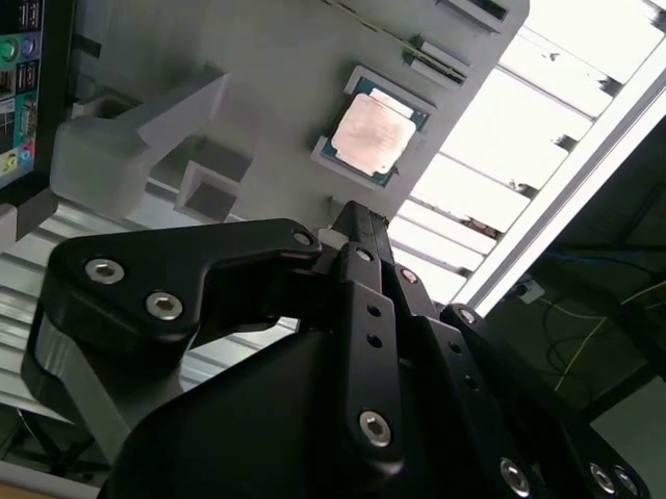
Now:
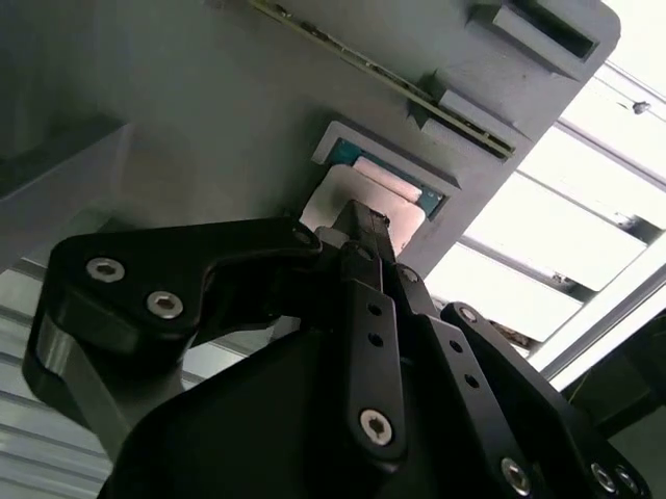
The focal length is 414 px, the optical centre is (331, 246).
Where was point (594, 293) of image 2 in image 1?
[537, 191]
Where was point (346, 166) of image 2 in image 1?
[365, 95]
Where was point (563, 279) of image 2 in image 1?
[517, 184]
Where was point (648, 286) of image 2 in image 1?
[574, 184]
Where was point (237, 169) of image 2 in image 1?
[294, 102]
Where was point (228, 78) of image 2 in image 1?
[291, 41]
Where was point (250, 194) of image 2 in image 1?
[301, 120]
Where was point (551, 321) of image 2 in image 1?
[509, 215]
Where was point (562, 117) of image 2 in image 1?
[503, 63]
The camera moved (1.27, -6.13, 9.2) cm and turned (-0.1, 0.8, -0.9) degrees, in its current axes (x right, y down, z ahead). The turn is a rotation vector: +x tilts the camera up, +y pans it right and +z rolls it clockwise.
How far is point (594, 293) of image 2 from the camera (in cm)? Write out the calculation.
Same point in image 1: (537, 191)
Lens distortion: small
With the camera's turn undone = (537, 191) rotated by (0.1, -0.8, 0.9) degrees = (531, 194)
Shift in y = 194 − 293 = -99 px
Pixels from centre = 194 − 246 = -52 px
Depth = (focal length × move down − pixels from centre × move ahead) ÷ shift = (414 × (-6.13) − (-52) × 9.2) ÷ (-99) = (-2537.82 − (-478.4)) ÷ (-99) = -2059.42 ÷ (-99) = 20.8 cm
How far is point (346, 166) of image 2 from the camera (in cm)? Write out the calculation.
Same point in image 1: (365, 95)
Lens distortion: small
With the camera's turn undone = (365, 95) rotated by (0.1, -0.8, 0.9) degrees = (362, 95)
Shift in y = 95 − 166 = -71 px
Pixels from centre = 95 − 246 = -151 px
Depth = (focal length × move down − pixels from centre × move ahead) ÷ shift = (414 × (-6.13) − (-151) × 9.2) ÷ (-71) = (-2537.82 − (-1389.2)) ÷ (-71) = -1148.62 ÷ (-71) = 16.2 cm
